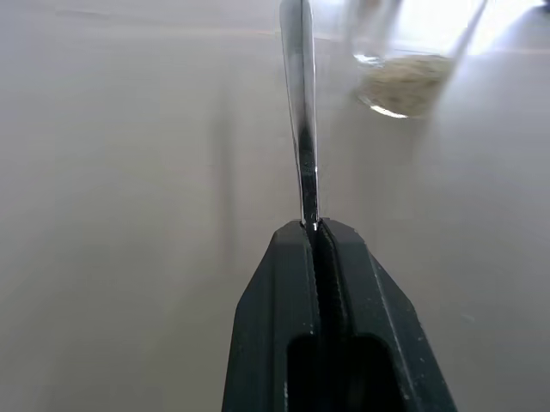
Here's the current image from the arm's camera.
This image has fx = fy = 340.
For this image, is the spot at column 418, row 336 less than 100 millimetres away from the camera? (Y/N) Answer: Y
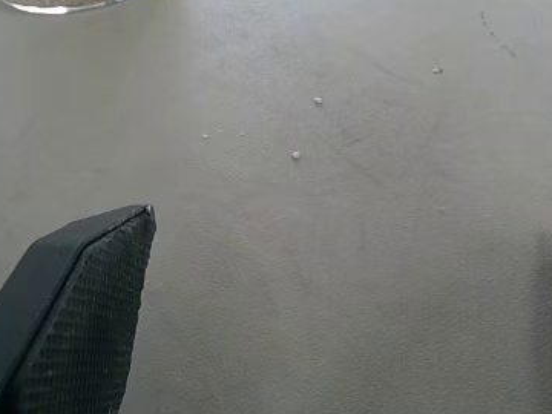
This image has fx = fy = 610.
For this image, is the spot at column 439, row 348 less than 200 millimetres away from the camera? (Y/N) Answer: Y
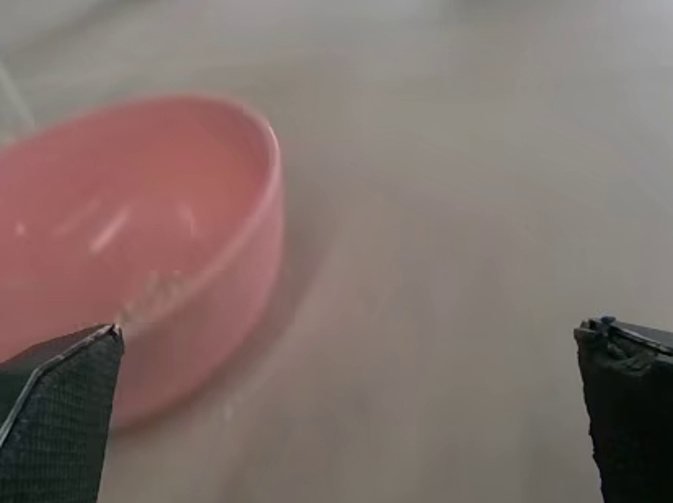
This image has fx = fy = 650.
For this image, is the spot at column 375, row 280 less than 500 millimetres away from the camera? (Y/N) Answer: Y
